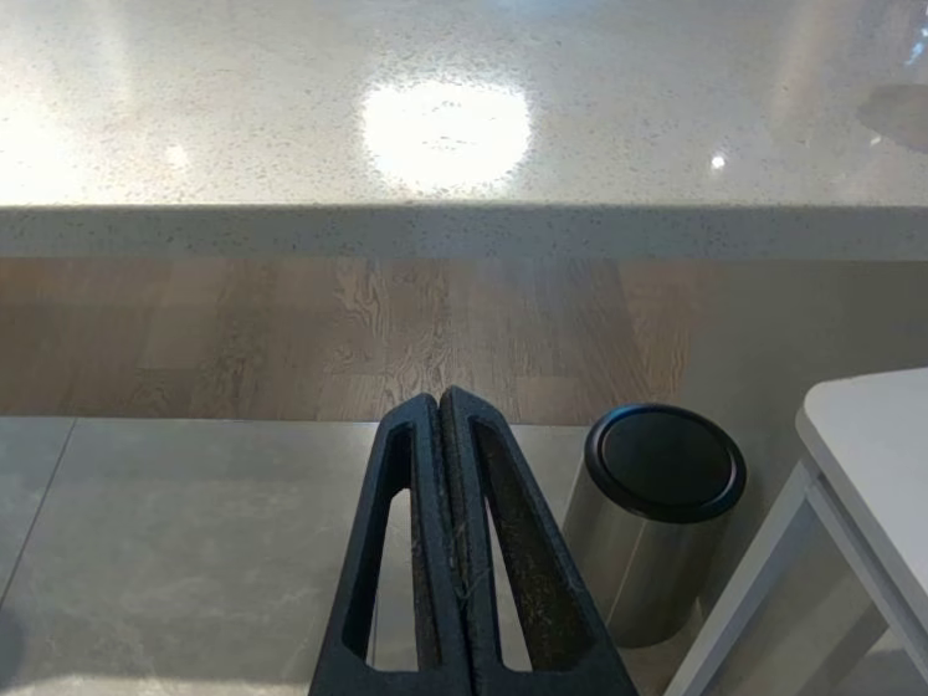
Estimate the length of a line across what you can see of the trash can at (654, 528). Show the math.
True size: about 19.3 cm
Edges: (571, 495), (715, 552)
Size in pixels = sqrt((715 - 571)^2 + (552 - 495)^2) = 155 px
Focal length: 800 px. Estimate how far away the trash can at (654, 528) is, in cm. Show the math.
Depth = focal length * true size / size in pixels = 800 * 19.3 / 155 = 99.6 cm
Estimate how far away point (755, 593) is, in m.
0.612
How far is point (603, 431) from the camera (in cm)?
107.0
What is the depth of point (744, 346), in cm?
105.8
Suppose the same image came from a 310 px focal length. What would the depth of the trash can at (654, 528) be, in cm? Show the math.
Depth = focal length * true size / size in pixels = 310 * 19.3 / 155 = 38.6 cm
